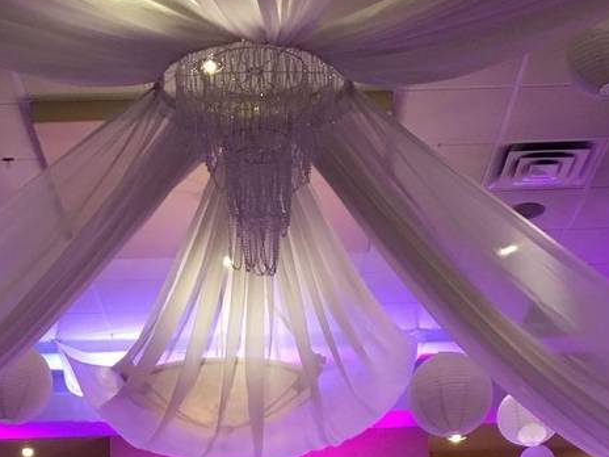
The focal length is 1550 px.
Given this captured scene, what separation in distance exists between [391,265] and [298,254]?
0.45 m

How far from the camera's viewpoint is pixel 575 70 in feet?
14.1

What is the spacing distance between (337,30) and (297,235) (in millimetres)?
1011

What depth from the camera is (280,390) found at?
4.82 m

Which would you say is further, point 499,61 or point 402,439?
point 402,439

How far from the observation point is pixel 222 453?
198 inches

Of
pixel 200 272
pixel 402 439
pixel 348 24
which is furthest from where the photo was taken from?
pixel 402 439

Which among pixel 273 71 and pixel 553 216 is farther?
pixel 553 216

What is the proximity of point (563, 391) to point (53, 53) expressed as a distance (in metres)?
1.48

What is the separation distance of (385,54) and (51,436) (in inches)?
306

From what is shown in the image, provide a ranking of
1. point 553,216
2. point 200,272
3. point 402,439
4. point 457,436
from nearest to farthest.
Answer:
1. point 200,272
2. point 457,436
3. point 553,216
4. point 402,439

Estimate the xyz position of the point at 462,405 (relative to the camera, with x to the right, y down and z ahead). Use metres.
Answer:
(0.63, 0.71, 6.24)

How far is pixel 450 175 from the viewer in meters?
3.71

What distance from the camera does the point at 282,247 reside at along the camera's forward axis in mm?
4294

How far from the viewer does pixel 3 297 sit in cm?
364

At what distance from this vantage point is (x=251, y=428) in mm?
4916

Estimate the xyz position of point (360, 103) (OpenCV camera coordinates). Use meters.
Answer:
(0.13, -0.30, 3.65)

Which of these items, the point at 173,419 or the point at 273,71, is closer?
the point at 273,71

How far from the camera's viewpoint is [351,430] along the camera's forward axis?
16.6 feet

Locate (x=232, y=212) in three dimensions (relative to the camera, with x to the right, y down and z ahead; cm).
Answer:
(-17, -4, 367)

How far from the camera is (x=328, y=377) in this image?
4837 mm

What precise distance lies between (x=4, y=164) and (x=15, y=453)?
4623 mm

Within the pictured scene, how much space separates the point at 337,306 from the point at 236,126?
48.0 inches
